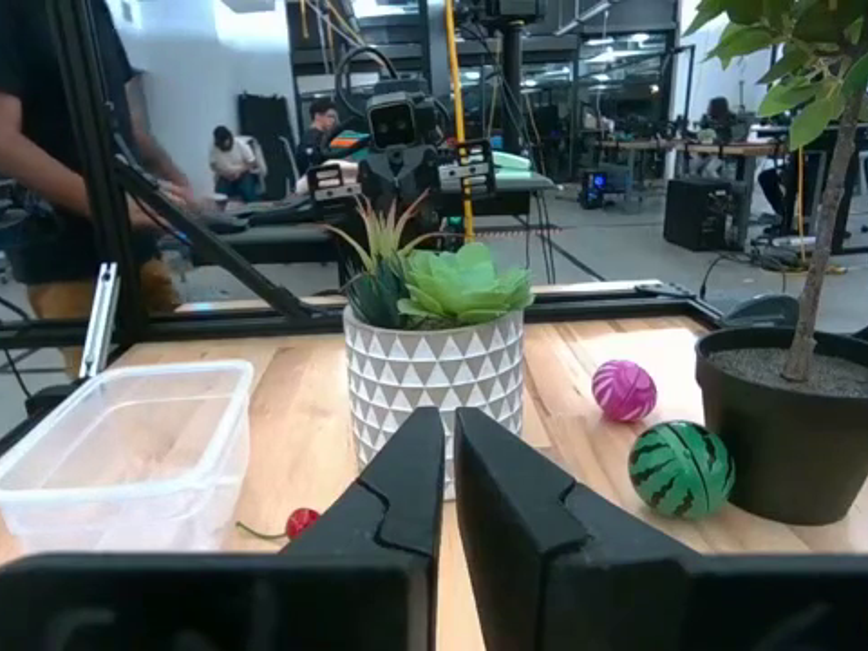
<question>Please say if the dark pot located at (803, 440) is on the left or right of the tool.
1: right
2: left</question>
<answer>1</answer>
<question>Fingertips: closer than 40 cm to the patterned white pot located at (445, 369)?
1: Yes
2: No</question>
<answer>1</answer>
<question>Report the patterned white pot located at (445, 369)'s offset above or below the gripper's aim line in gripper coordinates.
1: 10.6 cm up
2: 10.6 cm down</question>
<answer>2</answer>
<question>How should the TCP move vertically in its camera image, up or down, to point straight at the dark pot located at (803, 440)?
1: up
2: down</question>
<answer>2</answer>
